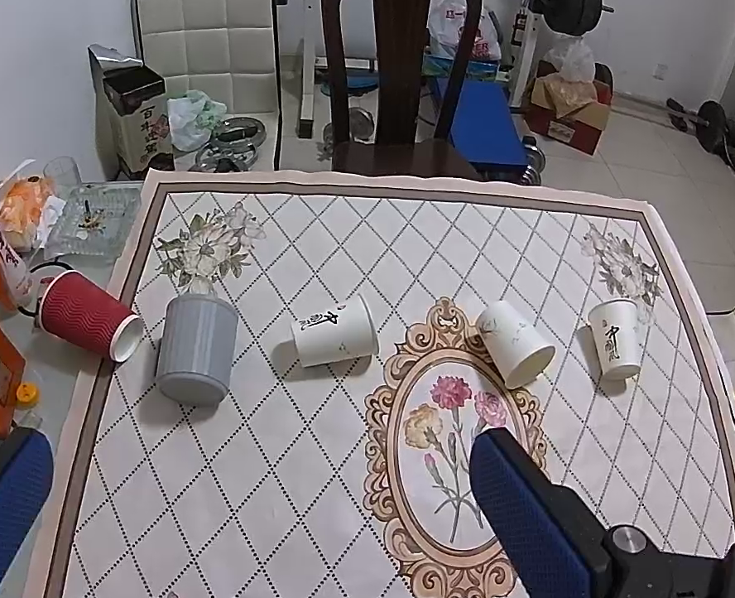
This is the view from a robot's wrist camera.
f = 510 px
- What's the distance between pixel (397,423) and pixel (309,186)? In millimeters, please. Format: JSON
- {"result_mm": 400}
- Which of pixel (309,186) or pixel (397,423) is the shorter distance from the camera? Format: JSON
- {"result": "pixel (397,423)"}
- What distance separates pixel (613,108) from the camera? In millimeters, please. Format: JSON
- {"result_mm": 2557}
